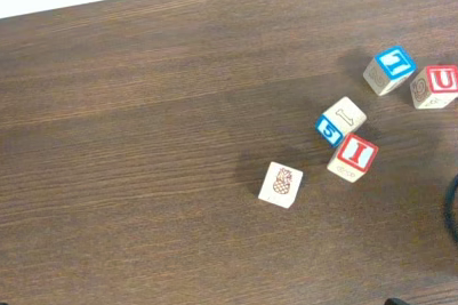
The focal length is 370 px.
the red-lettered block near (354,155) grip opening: 3.2cm.
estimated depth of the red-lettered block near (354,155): 33.9cm.
